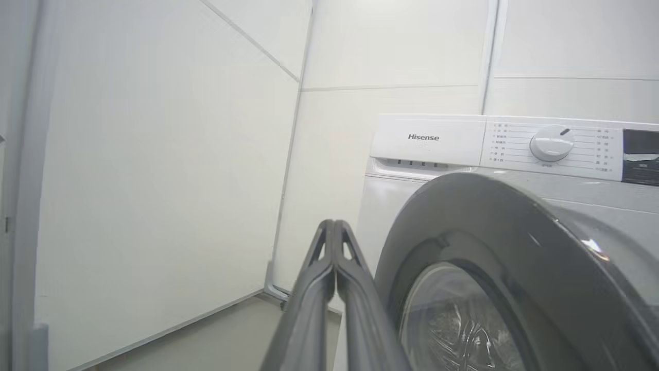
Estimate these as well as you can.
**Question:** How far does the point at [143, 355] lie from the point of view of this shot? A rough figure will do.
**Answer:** 80 cm or so.

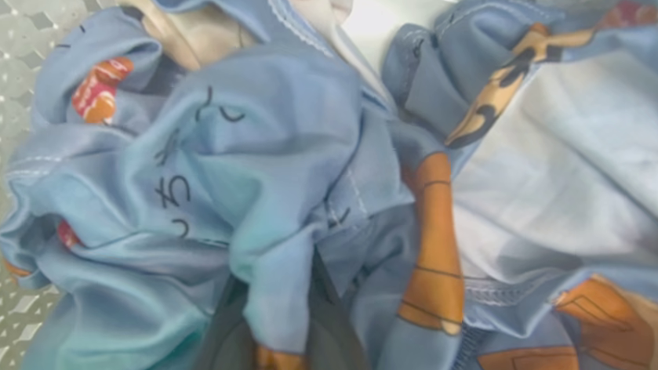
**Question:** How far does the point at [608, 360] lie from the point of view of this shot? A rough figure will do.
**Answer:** 11 cm or so.

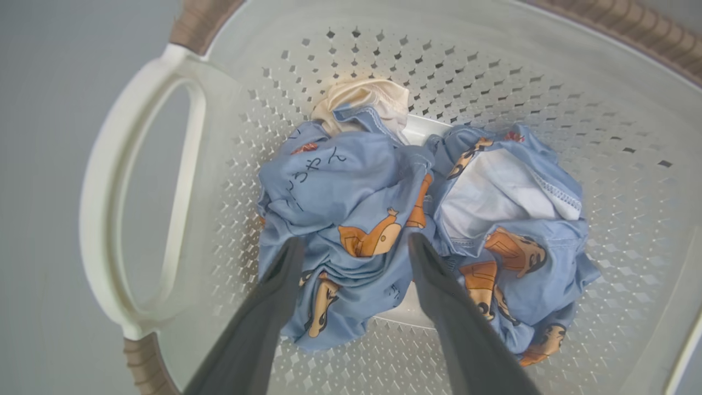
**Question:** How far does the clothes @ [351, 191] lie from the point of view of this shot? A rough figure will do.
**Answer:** 14 cm or so.

